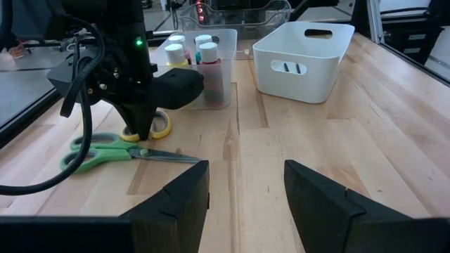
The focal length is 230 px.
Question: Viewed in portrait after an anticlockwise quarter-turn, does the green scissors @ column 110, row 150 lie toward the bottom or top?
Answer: bottom

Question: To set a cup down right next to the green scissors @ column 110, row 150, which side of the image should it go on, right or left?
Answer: left

